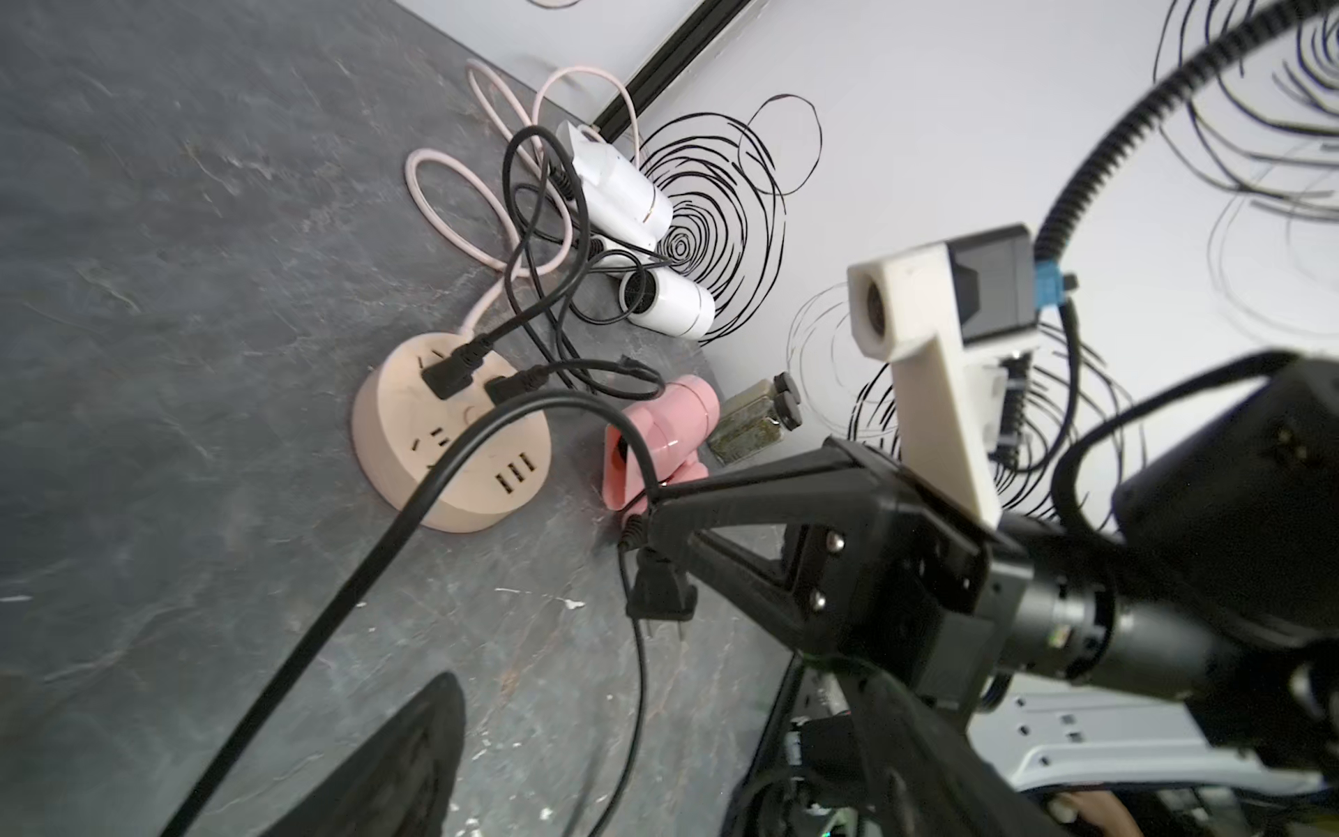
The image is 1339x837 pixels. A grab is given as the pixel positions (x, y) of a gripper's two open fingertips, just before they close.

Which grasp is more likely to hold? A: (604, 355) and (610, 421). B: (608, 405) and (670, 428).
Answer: A

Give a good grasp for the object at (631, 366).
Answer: [[592, 352], [620, 410]]

